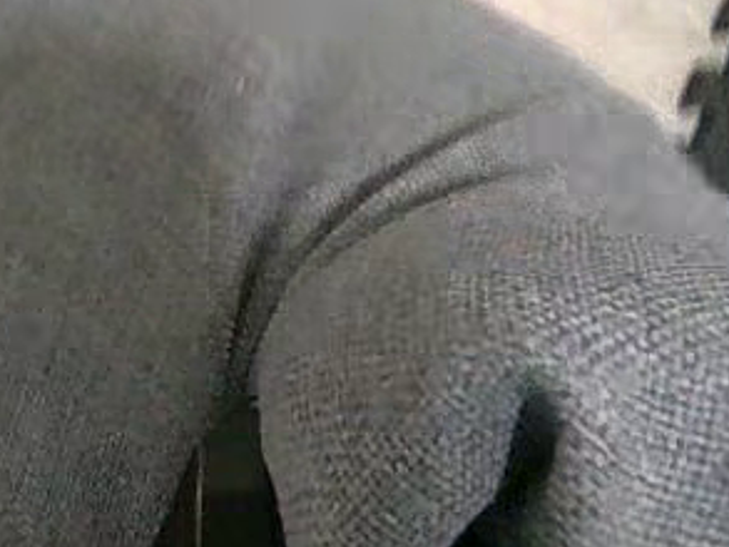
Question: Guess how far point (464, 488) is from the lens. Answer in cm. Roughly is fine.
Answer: 7 cm

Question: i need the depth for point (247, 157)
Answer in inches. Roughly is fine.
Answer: 5 in

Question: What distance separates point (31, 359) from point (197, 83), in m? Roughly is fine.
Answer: 0.05 m

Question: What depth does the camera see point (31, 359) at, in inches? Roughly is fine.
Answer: 4 in

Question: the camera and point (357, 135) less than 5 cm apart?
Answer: no

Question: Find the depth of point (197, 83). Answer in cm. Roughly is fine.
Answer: 13 cm

